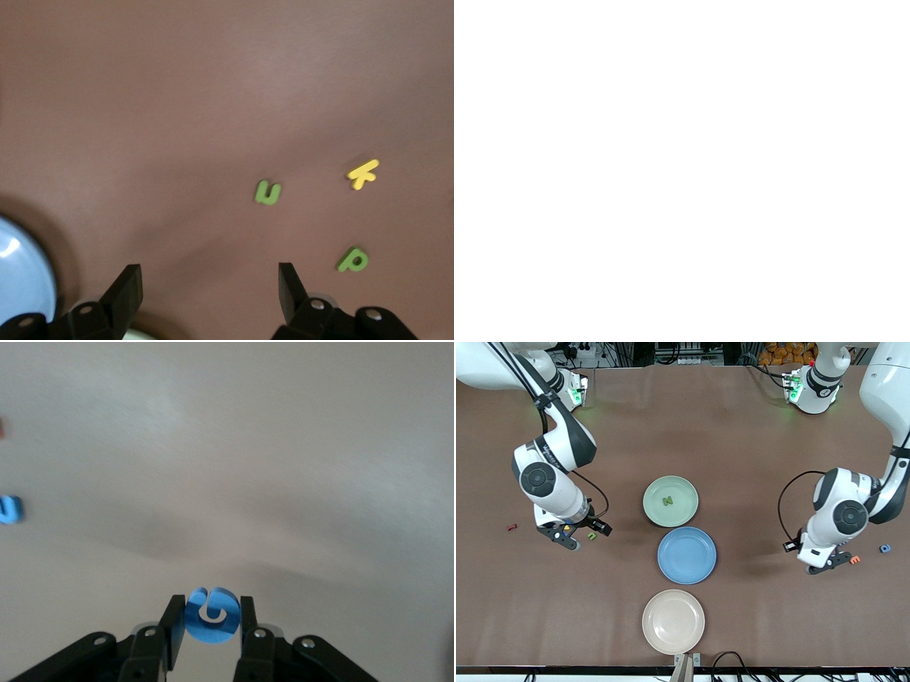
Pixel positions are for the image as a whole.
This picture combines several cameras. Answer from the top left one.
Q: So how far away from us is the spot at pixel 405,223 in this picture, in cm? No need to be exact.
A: 31
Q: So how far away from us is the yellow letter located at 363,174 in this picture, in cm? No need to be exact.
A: 29
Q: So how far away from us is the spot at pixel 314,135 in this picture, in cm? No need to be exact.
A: 29
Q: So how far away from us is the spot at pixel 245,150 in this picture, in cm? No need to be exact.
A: 30
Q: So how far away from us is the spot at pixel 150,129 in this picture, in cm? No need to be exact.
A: 29
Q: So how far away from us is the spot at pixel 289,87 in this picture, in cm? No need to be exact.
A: 29
